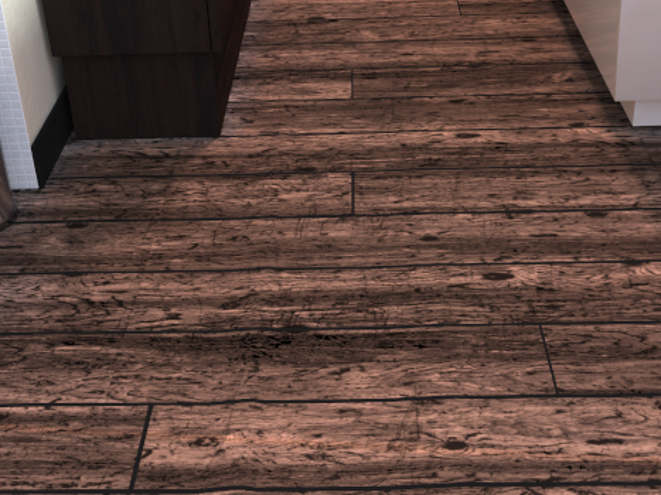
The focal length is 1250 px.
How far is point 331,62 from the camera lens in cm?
320

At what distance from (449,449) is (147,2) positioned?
1295mm

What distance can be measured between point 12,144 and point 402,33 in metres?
1.26

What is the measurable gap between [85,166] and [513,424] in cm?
125

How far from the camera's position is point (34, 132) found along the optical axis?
2.57m

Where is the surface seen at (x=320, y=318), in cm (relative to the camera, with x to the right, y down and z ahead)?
(-2, 12, 208)

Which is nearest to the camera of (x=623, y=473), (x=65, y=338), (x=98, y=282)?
(x=623, y=473)

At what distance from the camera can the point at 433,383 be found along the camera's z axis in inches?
74.7

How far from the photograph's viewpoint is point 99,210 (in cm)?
248

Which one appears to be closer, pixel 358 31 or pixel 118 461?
pixel 118 461

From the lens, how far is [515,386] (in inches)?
74.1

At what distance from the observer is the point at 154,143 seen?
109 inches

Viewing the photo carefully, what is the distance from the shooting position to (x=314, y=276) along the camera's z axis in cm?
221

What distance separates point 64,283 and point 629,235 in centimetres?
103

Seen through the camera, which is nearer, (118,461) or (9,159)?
(118,461)

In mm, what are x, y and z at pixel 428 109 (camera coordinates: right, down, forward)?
(224, -316, 2894)

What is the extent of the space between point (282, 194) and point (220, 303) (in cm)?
44

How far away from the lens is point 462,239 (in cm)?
231

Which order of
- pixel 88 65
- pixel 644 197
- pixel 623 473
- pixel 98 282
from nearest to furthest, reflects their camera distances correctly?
1. pixel 623 473
2. pixel 98 282
3. pixel 644 197
4. pixel 88 65

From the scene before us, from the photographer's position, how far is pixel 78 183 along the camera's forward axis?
8.51 feet

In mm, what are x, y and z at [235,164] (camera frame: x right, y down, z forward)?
(-200, -174, 2651)

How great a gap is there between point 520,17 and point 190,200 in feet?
4.52

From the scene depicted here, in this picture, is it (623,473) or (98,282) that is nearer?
(623,473)
